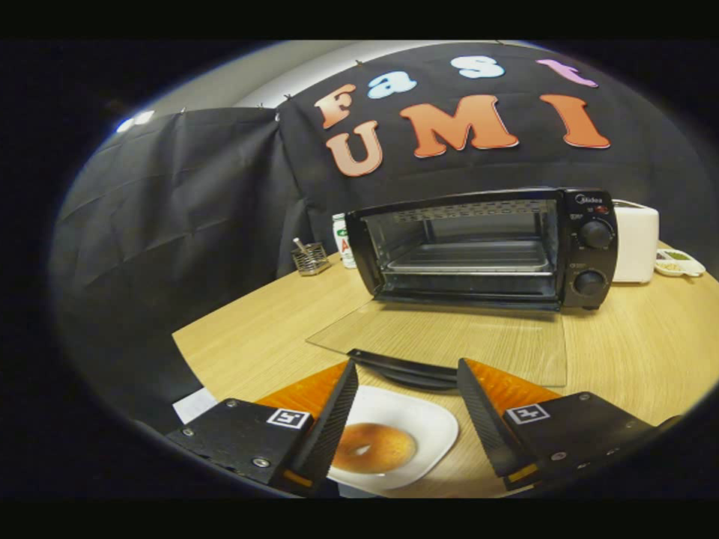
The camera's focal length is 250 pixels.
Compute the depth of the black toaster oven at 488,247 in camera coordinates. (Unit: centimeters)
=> I'd say 38.4cm.
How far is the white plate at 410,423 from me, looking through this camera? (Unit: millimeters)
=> Somewhere near 164mm.
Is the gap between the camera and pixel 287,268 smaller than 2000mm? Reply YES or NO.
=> YES
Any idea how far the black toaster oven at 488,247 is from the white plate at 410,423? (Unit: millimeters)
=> About 348mm apart.
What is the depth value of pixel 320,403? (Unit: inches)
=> Somewhere near 3.7in.
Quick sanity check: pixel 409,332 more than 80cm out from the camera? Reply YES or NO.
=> NO
